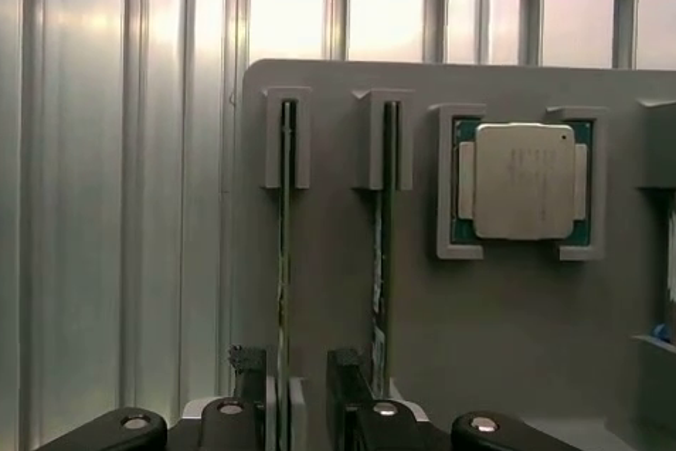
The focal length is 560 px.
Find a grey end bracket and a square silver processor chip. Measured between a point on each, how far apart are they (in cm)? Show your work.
Grey end bracket: pixel (449, 248), depth ≈ 20.8 cm
Square silver processor chip: pixel (525, 166), depth ≈ 20.6 cm
Gap in the image plane ≈ 4.1 cm
Depth gap = 20.8 - 20.6 = 0.2 cm
Total distance = √(gap in the image plane² + depth gap²) = √(4.1² + 0.2²) = 4.1 cm
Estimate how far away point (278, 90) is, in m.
0.194
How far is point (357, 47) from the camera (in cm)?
22.3
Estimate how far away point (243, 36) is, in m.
0.226
